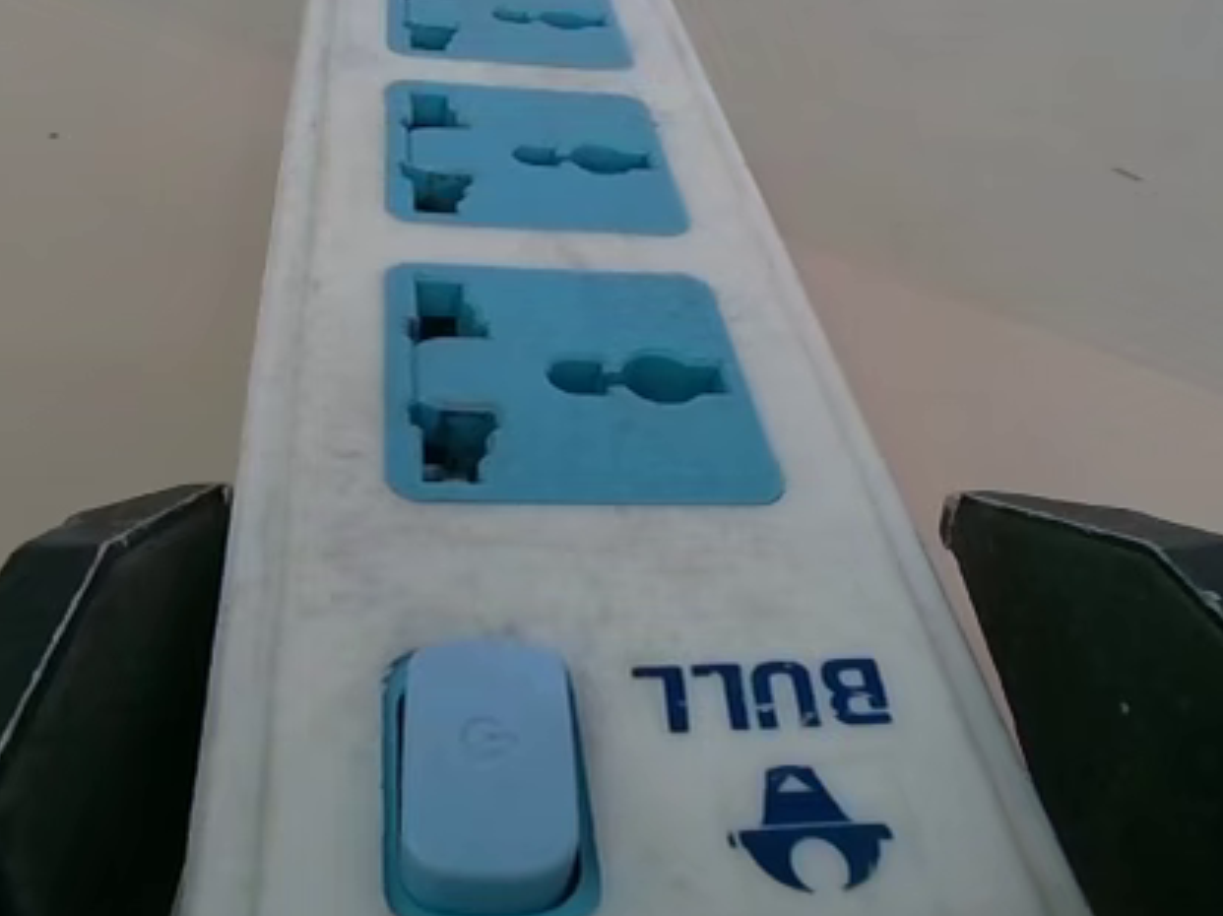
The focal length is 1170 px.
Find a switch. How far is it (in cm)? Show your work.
Position in the image: (491, 822)
Edge pixels: (400, 778), (580, 778)
Span in pixels = 580 - 400 = 180 px
Actual span ≈ 1.1 cm
Depth = focal length · actual span / span in pixels = 1170 · 1.1 / 180 = 7.2 cm
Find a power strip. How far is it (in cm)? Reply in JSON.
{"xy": [589, 639], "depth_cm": 7.9}
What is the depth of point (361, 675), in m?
0.075
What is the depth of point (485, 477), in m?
0.090
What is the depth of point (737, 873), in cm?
6.8
